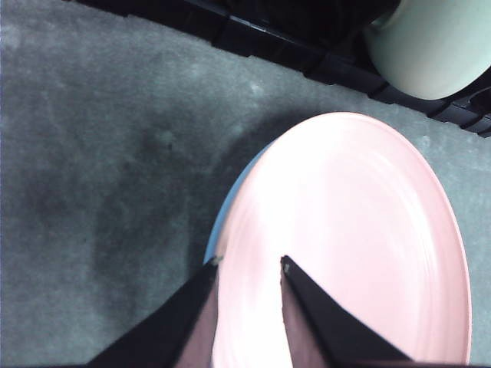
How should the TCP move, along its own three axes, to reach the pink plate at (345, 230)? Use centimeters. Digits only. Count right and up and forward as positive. (5.8, -3.3, 9.0)
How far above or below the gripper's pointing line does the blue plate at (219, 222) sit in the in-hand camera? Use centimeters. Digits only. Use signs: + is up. 0.7
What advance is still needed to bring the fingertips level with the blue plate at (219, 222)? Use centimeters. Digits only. 2.2
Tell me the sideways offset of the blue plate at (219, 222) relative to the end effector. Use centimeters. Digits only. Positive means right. -1.4
